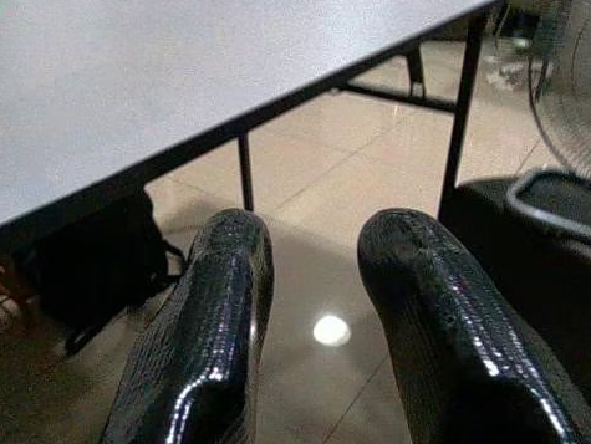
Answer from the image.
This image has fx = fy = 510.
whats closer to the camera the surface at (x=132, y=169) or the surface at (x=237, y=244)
surface at (x=237, y=244)
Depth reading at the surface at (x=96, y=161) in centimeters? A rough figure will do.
28
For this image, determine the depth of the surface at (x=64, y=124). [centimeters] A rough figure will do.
32
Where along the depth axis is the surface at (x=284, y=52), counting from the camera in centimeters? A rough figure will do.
45
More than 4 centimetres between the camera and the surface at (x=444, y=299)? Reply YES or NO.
YES
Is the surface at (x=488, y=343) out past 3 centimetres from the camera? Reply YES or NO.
YES
